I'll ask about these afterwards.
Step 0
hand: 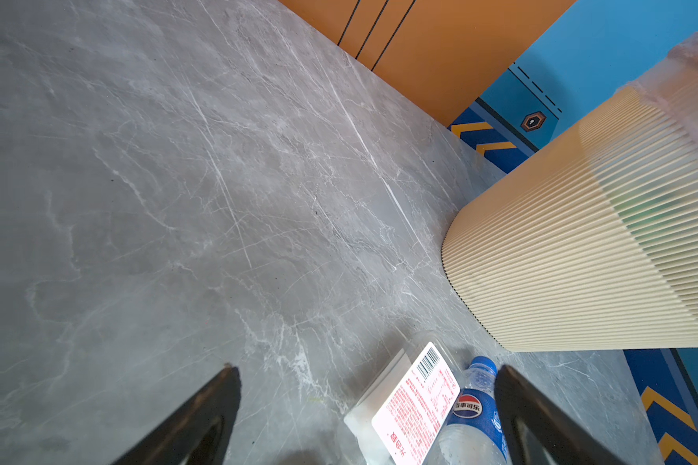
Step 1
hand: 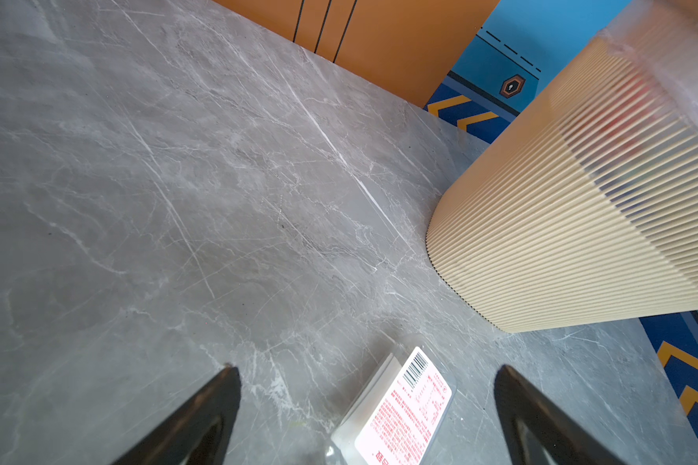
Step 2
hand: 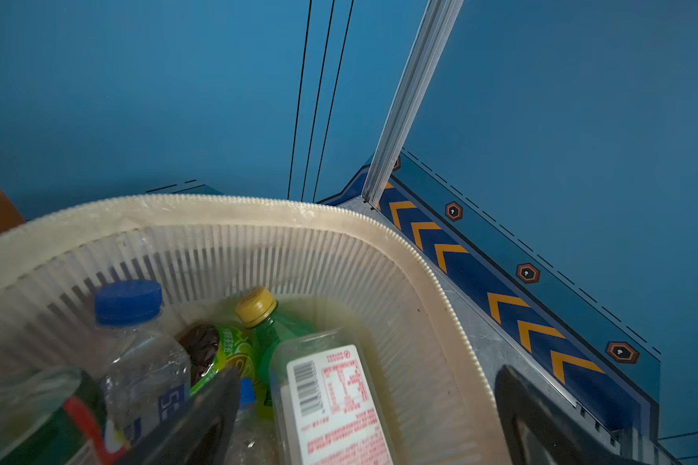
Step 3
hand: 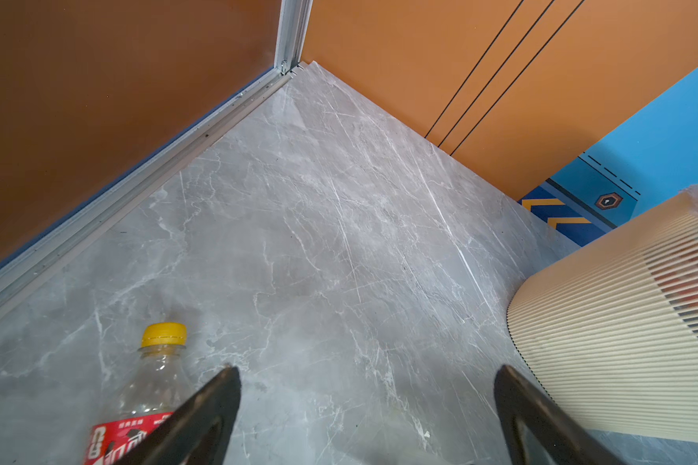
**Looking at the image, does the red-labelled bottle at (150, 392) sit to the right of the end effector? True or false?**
False

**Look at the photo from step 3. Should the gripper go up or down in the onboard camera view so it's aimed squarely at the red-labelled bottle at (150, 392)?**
down

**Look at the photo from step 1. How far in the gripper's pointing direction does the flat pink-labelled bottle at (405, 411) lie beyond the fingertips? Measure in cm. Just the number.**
6.9

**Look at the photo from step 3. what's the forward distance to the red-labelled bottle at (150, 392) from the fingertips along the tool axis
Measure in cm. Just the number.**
6.6

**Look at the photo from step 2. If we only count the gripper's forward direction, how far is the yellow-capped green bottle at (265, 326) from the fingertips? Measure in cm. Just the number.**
10.9

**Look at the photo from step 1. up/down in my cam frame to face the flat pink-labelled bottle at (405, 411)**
down

